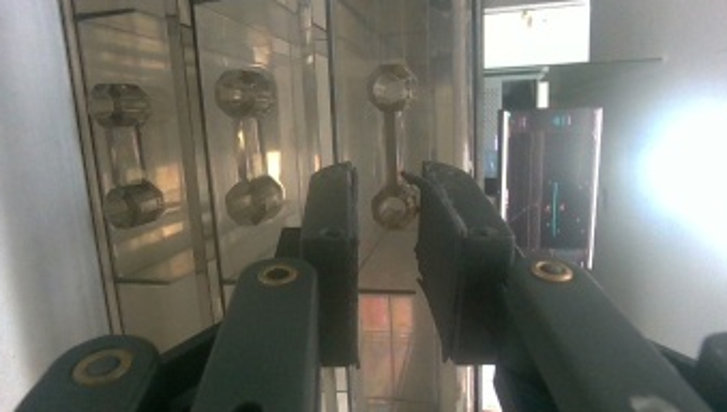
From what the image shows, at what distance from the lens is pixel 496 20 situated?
12.714 feet

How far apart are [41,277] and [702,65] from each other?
360.1cm

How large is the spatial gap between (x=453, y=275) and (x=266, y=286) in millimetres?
31

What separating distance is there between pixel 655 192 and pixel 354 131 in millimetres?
3586

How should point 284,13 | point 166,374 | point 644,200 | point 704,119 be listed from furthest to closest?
1. point 644,200
2. point 704,119
3. point 284,13
4. point 166,374

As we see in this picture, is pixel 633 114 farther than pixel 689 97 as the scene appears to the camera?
Yes

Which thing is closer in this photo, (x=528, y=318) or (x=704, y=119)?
(x=528, y=318)

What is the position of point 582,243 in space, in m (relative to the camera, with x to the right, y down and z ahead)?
(0.710, 0.122, 1.528)

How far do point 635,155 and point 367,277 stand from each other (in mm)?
3688

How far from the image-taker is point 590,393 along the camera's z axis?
0.165 ft

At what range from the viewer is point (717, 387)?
57 millimetres

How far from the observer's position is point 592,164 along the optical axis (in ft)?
4.995

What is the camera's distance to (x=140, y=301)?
0.128 m

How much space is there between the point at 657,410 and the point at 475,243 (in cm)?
3.4

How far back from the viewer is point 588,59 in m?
3.674

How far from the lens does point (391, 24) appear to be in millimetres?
100

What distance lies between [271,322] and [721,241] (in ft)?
11.123

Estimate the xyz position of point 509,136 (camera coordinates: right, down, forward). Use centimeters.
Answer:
(48.1, -23.1, 155.3)

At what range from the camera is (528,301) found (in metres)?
0.068

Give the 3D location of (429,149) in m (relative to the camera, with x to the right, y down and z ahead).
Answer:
(0.013, -0.011, 0.093)

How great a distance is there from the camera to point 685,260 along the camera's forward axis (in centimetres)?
291.7

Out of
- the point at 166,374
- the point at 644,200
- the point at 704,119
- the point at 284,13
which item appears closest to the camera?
the point at 166,374

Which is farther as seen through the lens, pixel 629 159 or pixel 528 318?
pixel 629 159
